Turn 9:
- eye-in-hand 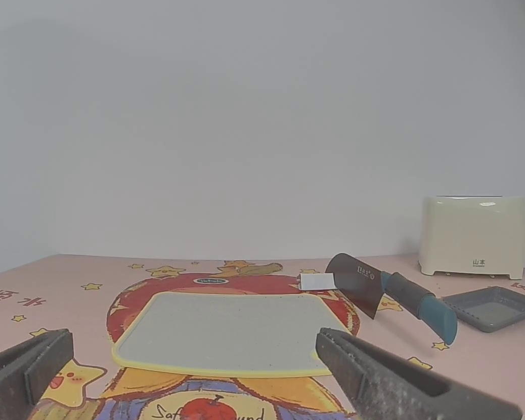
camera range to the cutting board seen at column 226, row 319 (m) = 0.31
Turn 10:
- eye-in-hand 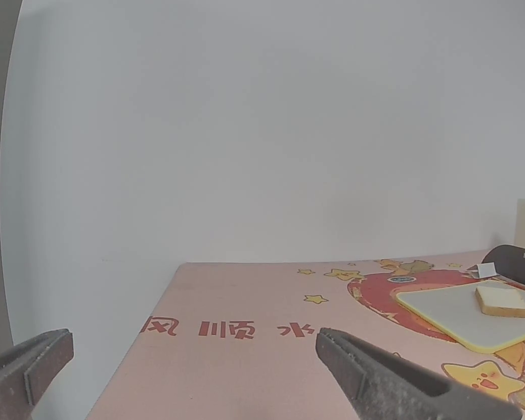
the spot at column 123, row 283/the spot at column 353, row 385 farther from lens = spot at column 123, row 283
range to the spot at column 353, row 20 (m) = 0.60
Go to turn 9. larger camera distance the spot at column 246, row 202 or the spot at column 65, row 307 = spot at column 246, row 202
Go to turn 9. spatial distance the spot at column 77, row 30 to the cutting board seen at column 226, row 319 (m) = 0.75
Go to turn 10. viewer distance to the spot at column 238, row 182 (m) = 0.57
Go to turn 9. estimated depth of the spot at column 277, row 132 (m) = 0.61
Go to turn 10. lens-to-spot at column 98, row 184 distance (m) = 0.50
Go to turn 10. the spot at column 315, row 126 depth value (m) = 0.60
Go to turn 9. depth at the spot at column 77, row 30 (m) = 0.48
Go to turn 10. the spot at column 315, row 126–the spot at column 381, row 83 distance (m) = 0.22
